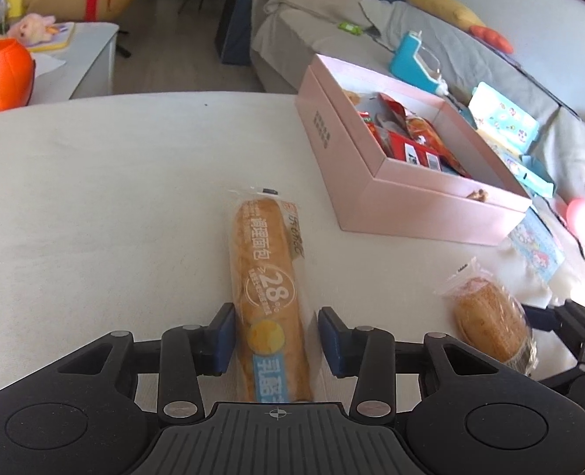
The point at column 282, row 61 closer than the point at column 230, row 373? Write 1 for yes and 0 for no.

0

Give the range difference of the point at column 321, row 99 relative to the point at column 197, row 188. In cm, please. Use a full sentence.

The extra depth of the point at column 321, row 99 over the point at column 197, row 188 is 6.5 centimetres.

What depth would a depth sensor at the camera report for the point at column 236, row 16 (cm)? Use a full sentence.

The distance between the camera and the point at column 236, row 16 comes out to 147.4 centimetres.

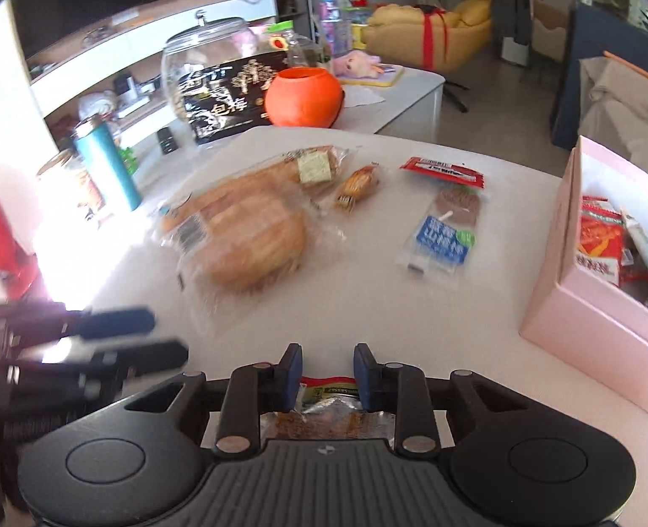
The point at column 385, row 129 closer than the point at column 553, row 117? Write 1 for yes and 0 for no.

1

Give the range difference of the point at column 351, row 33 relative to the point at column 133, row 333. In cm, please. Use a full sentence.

The extra depth of the point at column 351, row 33 over the point at column 133, row 333 is 232.9 centimetres.

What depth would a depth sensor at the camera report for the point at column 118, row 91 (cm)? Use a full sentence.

The distance between the camera and the point at column 118, row 91 comes out to 136.9 centimetres.

